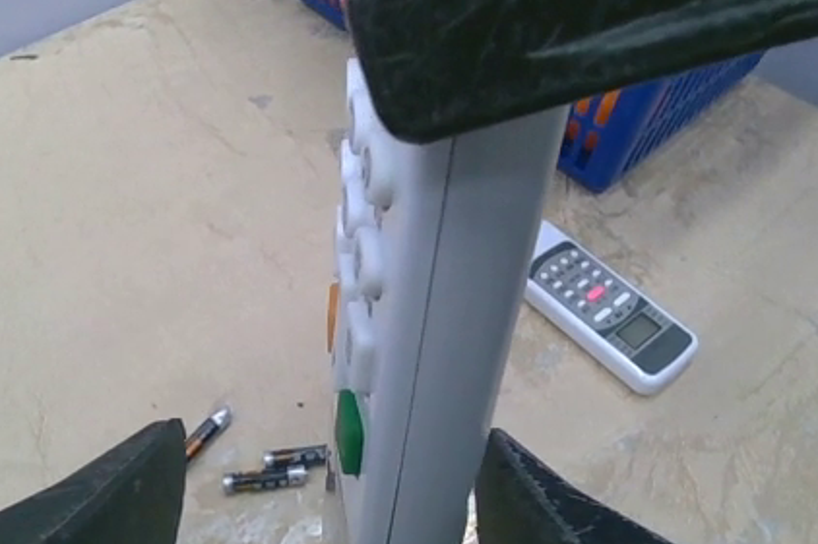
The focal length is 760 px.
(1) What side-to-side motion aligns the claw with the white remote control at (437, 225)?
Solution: Best guess: 0.6 inches right.
